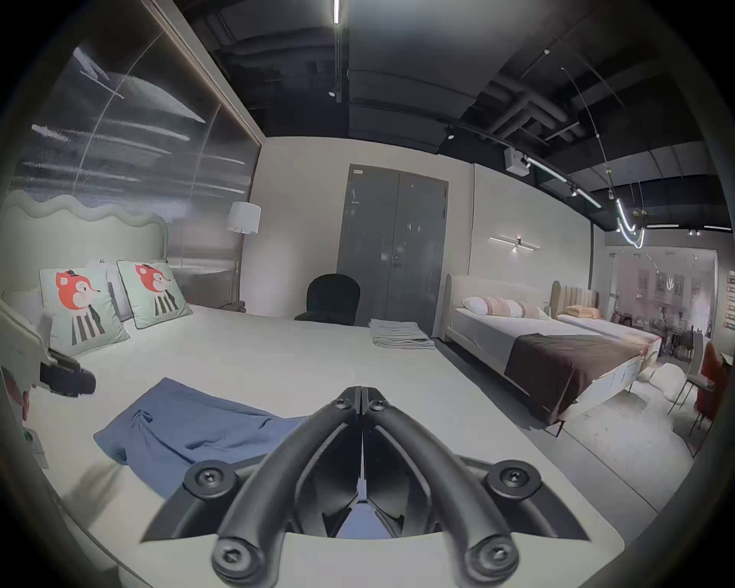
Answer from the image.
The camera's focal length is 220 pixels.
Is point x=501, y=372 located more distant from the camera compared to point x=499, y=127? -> no
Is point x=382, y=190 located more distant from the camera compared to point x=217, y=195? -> yes
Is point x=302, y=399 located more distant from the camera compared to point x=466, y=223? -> no
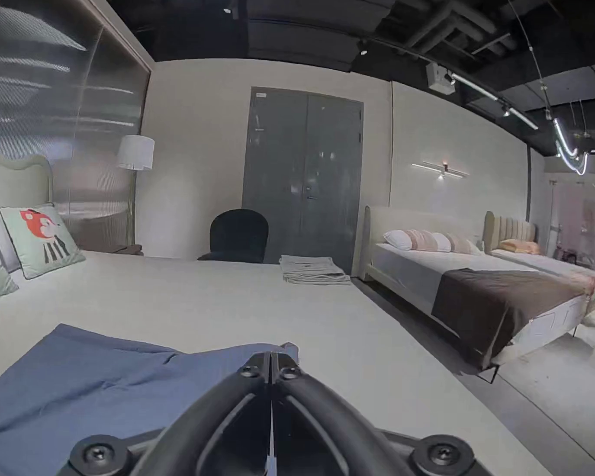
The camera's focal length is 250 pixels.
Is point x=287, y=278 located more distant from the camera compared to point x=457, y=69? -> no
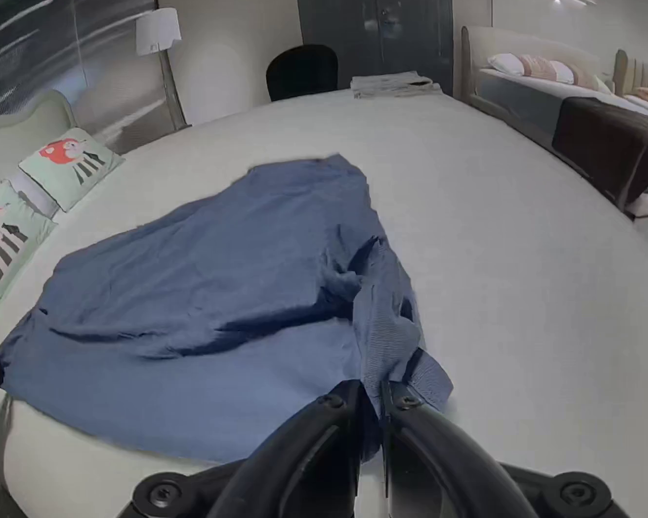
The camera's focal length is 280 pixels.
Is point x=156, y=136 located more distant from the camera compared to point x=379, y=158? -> yes
